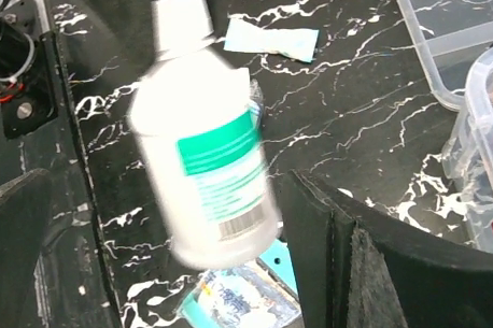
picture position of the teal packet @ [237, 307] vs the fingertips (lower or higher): Lower.
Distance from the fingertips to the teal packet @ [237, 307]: 8 inches.
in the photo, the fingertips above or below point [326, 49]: Below.
